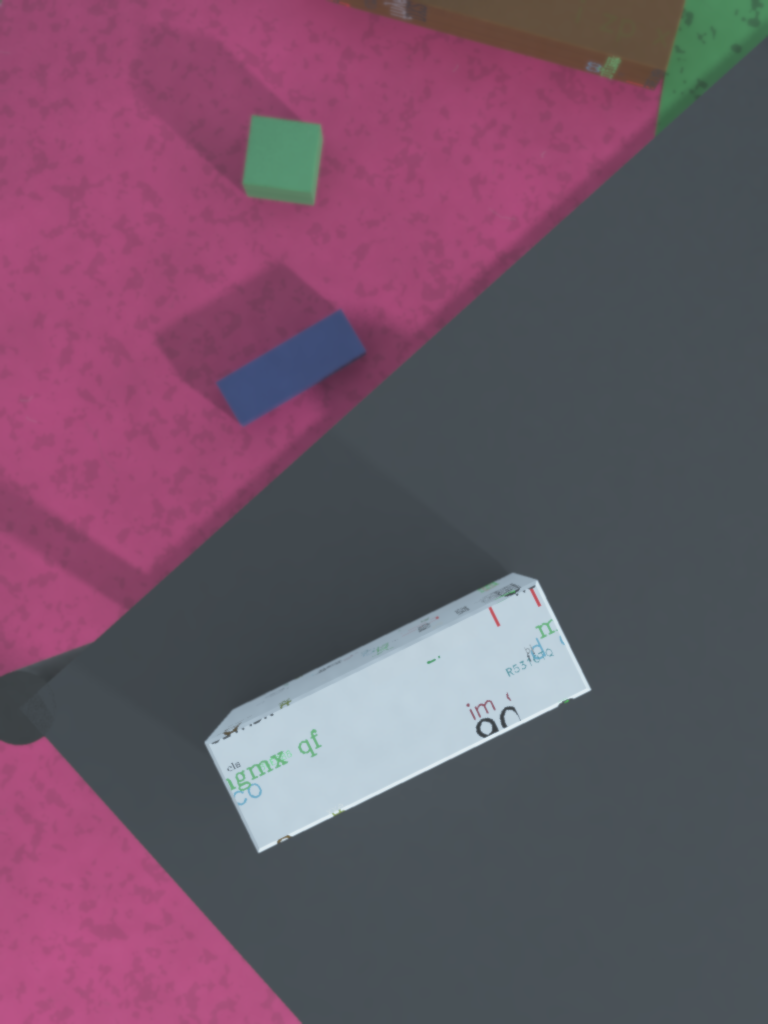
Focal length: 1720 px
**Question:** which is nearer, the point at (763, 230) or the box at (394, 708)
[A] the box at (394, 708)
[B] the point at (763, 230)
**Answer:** A

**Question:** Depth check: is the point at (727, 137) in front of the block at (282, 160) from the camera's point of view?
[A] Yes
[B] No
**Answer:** A

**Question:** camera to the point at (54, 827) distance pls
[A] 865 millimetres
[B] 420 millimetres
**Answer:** A

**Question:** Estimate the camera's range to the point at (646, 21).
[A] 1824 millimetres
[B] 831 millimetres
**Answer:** B

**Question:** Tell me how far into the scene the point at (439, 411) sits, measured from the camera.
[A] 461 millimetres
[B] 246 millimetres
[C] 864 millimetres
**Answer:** A

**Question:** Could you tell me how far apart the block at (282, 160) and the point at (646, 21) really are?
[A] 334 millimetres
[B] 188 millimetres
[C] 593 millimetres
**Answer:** B

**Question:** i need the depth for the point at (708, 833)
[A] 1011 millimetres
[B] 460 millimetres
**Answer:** B

